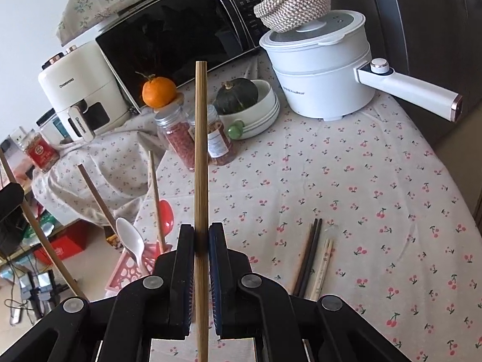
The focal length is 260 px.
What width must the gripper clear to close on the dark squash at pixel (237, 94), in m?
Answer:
0.101m
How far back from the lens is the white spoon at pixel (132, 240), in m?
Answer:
0.313m
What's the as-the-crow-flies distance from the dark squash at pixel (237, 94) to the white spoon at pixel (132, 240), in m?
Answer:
0.373m
